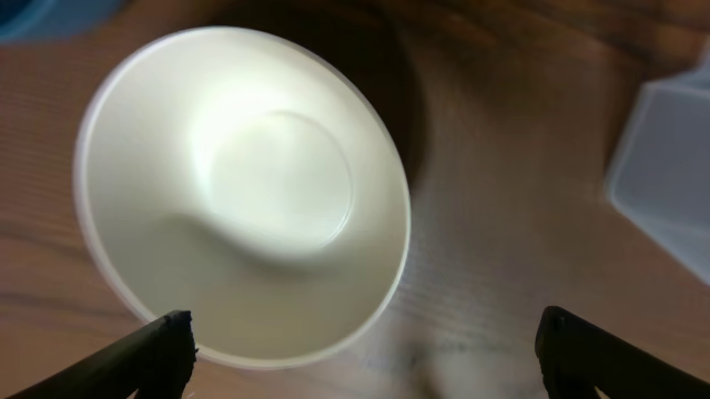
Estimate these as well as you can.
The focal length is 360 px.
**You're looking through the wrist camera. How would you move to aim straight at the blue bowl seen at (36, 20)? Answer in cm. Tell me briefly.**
Move 13.9 centimeters left and 7.4 centimeters up.

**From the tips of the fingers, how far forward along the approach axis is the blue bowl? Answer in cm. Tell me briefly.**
It's 10.3 centimeters.

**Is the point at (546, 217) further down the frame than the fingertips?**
No.

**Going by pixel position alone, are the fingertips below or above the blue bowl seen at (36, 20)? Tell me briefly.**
The fingertips appear below the blue bowl seen at (36, 20) in the photo.

